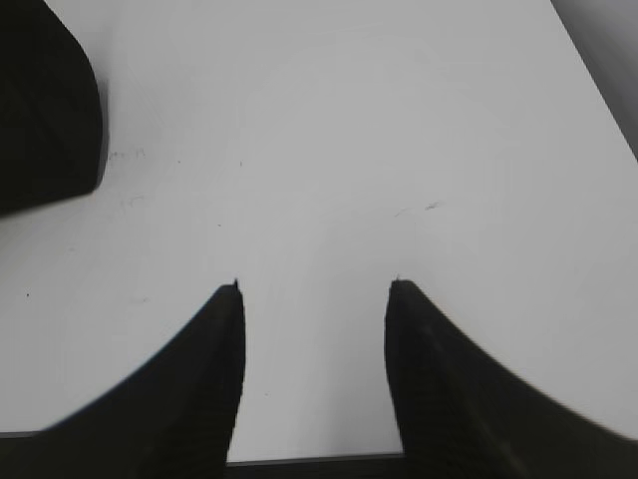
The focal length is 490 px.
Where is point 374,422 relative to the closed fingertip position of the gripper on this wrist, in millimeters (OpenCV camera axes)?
(34, 99, 183)

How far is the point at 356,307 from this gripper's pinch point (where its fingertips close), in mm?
229

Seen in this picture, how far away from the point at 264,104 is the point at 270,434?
0.29m

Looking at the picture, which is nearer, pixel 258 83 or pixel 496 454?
pixel 496 454

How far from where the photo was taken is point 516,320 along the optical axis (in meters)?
0.33

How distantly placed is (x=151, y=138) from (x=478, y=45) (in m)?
0.33

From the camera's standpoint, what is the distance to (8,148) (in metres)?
0.37

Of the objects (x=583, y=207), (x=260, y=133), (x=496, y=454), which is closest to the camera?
(x=496, y=454)

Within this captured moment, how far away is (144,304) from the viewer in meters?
0.36

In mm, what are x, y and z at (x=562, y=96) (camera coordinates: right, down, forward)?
(217, -112, 444)

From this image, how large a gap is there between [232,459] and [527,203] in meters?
0.28

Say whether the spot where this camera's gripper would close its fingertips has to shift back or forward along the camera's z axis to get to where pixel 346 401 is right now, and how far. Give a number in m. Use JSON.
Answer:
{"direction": "forward", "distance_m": 0.191}

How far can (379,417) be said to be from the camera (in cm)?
30.5

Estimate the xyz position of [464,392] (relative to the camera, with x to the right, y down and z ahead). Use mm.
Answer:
(22, 26, 74)

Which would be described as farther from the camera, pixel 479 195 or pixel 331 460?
pixel 479 195

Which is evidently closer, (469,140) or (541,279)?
(541,279)

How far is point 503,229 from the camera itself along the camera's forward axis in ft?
1.21

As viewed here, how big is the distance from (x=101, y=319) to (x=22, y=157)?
0.14 m

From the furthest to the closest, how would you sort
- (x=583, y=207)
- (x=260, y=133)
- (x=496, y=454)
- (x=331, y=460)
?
(x=260, y=133) > (x=583, y=207) > (x=331, y=460) > (x=496, y=454)

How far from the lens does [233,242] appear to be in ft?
1.26

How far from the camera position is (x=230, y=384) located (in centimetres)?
10.3

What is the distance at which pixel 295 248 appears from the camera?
1.237 feet

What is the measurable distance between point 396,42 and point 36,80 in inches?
12.97

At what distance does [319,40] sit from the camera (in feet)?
1.69

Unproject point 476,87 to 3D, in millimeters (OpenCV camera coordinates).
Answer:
(144, -125, 459)

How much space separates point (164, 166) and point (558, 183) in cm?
33.0

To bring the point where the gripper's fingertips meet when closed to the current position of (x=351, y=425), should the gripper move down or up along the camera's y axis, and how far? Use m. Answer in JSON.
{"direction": "down", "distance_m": 0.101}
